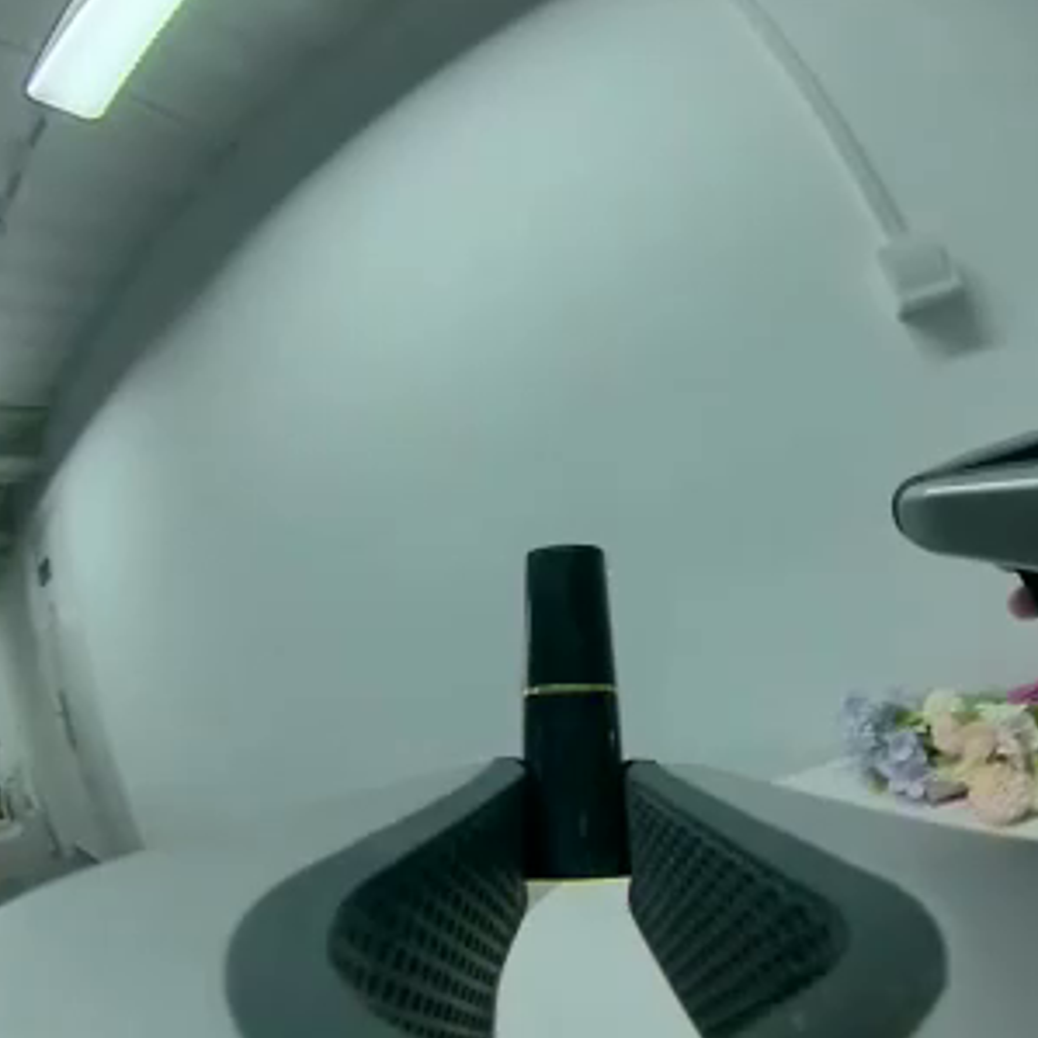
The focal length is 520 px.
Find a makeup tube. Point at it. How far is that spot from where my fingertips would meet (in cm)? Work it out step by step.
Where the fingertips would meet: pixel (599, 755), depth ~ 11.0 cm
Makeup tube: pixel (567, 668), depth ~ 11.1 cm
Ahead = object depth - fingertip depth = 11.1 - 11.0 = 0.1 cm
Right of the fingertips ~ -0.7 cm
Down from the fingertips ~ -2.0 cm
Total distance = sqrt(ahead**2 + right**2 + down**2) = sqrt(0.1**2 + (-0.7)**2 + (-2.0)**2) = 2.1 cm
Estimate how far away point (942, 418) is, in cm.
56.2
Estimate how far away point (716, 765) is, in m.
0.69
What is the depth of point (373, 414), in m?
0.95
